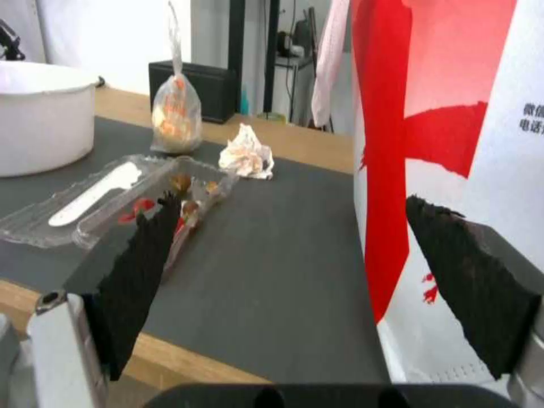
the crumpled tissue / the takeout bag distance	14 inches
object width the crumpled tissue	3 inches
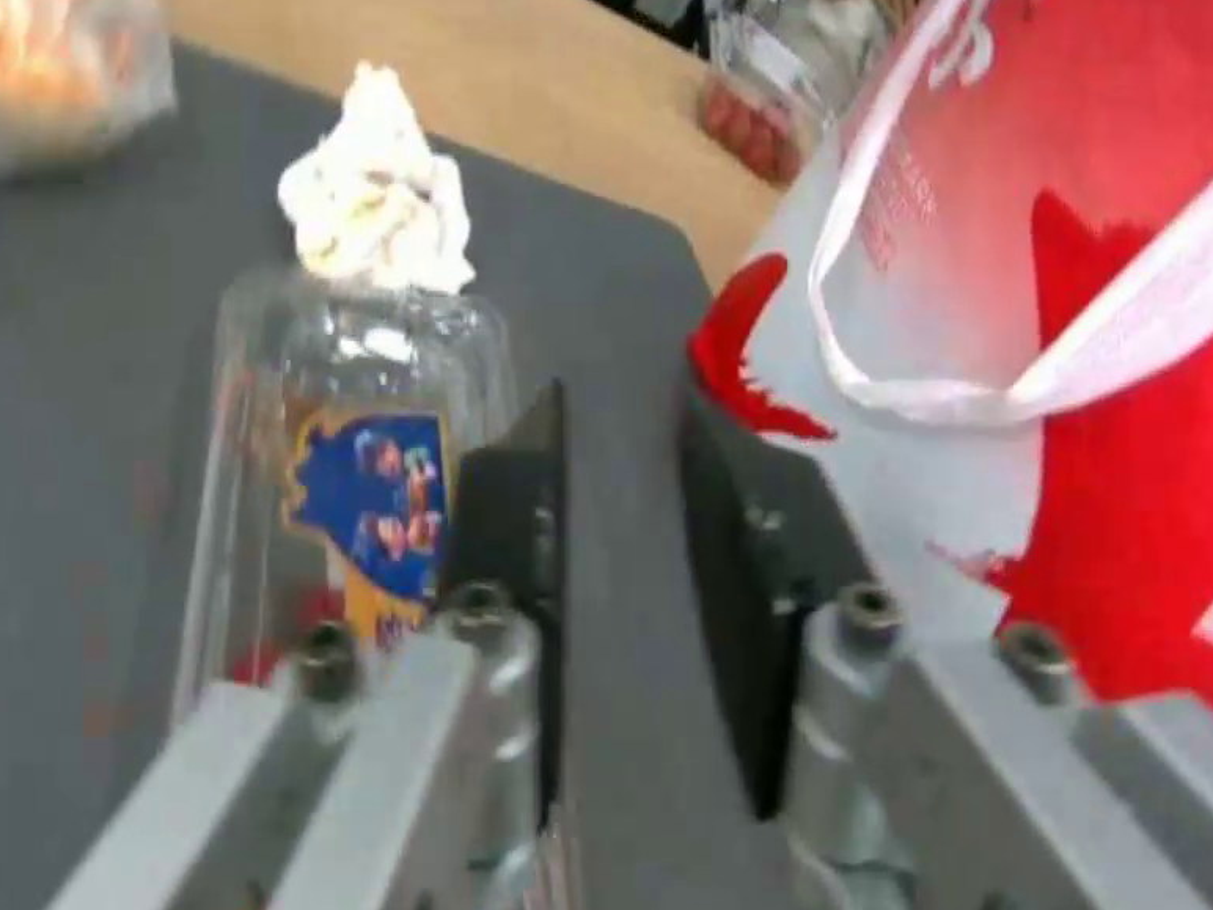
object width the crumpled white tissue	4 inches
